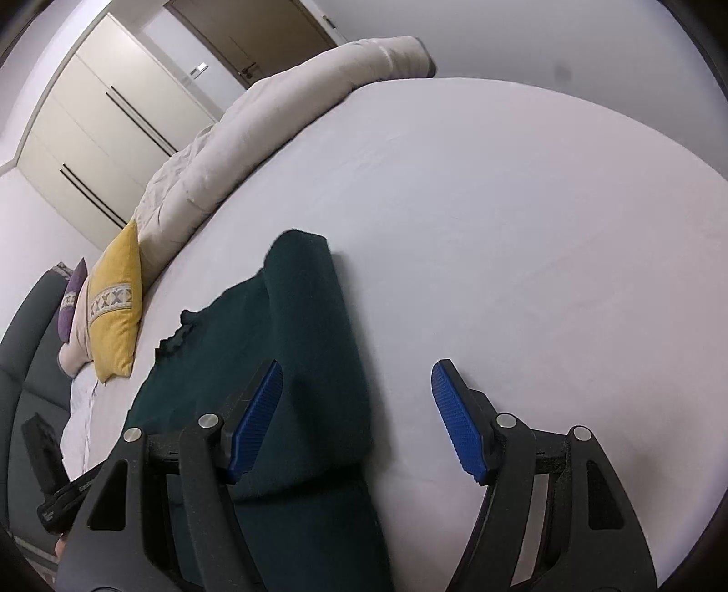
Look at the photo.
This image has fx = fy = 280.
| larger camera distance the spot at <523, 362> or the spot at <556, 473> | The spot at <523, 362> |
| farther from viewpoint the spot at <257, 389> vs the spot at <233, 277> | The spot at <233, 277> |
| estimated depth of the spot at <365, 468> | 131 millimeters |
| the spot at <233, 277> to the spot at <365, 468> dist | 282 millimeters |
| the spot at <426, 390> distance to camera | 137 millimeters |
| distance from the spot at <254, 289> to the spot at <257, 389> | 168 millimeters |
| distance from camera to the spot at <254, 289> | 250 millimeters |
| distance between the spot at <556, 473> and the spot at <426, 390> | 85 millimeters |
